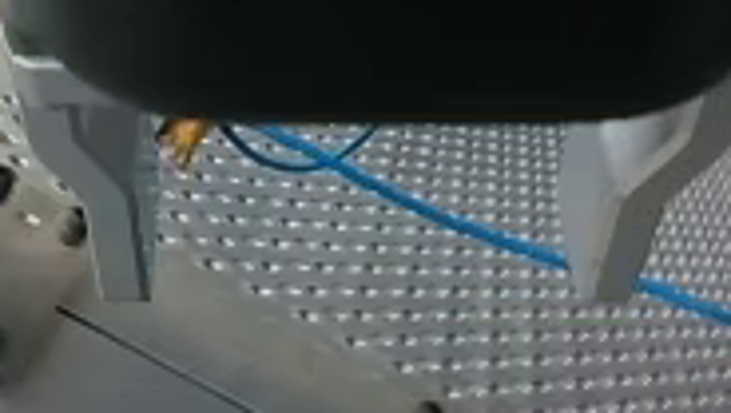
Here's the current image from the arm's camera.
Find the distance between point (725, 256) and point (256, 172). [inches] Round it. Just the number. 13
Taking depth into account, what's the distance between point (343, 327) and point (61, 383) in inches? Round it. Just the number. 5
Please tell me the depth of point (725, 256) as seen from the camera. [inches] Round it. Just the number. 29
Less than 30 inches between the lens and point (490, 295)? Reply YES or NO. YES
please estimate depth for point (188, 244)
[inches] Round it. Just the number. 17
